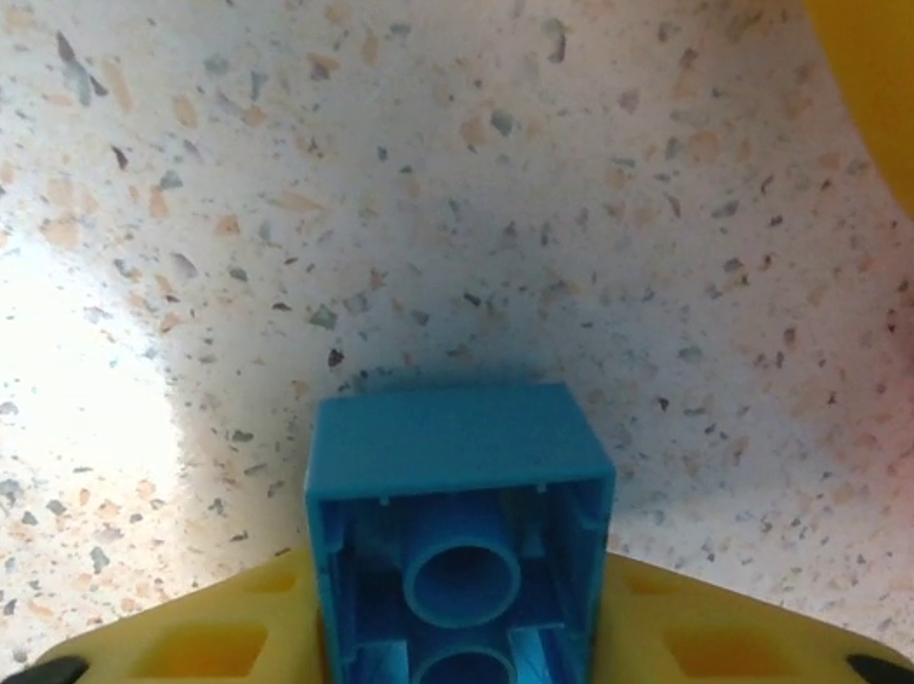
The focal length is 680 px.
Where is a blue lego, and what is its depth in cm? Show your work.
Position in the image: (400, 490)
Endpoints: (317, 563), (602, 563)
Span in the image = 602 - 317 = 285 px
Real span ≈ 3.0 cm
Depth = focal length × real span / span in the image = 680 × 3.0 / 285 = 7.2 cm
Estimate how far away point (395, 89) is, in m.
0.075
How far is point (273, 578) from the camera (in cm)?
8.0
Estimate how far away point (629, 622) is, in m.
0.069
